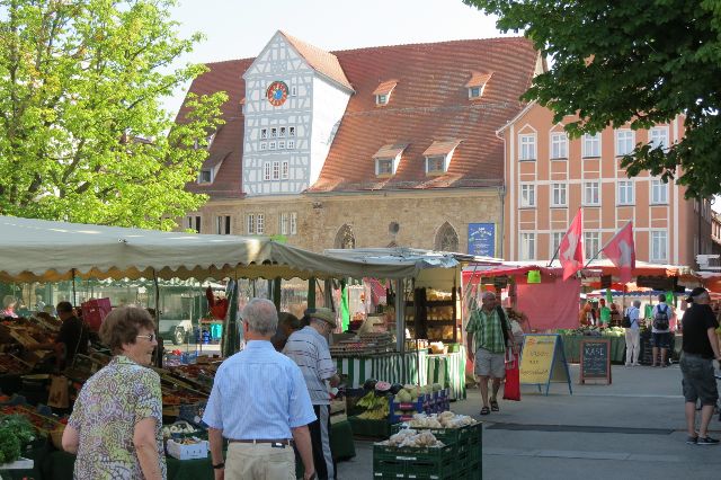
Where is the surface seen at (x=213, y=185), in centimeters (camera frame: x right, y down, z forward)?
(-848, -315, 6425)

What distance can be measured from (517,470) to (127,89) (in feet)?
75.2

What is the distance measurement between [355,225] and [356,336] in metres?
42.9

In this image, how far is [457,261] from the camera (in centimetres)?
1816

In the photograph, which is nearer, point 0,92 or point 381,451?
point 381,451

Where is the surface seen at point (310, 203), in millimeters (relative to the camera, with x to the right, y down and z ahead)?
(-2744, -2004, 60969)

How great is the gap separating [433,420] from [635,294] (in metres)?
40.2

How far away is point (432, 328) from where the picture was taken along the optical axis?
20.1 meters

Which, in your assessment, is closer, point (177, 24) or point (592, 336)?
point (592, 336)

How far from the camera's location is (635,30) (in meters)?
14.1

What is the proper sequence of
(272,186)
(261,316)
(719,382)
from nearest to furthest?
(261,316) < (719,382) < (272,186)

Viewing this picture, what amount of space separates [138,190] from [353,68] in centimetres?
3689

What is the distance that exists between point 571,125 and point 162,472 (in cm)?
1190

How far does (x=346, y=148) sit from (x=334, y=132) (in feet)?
4.38

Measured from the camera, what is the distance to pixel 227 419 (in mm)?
5805

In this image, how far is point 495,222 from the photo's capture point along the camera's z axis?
55750mm

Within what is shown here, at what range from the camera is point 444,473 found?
8617 mm

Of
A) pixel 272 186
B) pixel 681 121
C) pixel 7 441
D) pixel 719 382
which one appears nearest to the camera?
pixel 7 441

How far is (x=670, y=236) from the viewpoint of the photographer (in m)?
52.1

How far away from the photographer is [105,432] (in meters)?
4.93

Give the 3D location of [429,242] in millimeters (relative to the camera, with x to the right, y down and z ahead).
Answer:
(3586, 146, 57656)

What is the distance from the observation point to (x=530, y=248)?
54875mm

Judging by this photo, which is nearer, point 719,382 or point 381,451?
point 381,451
